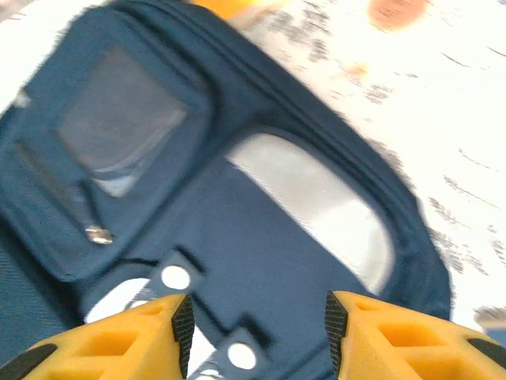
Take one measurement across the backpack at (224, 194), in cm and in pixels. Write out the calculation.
Physical size ≈ 20.2 cm
Opposite edges: (224, 22), (224, 348)
Size in the image = 348 - 22 = 326 px
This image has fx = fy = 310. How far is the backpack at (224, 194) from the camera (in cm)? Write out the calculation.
Depth = focal length * physical size / size in the image = 310 * 20.2 / 326 = 19.2 cm
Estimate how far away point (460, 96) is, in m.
0.206
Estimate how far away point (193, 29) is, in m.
0.198
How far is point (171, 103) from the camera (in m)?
0.196
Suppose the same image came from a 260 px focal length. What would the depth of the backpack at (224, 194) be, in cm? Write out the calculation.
Depth = focal length * physical size / size in the image = 260 * 20.2 / 326 = 16.1 cm
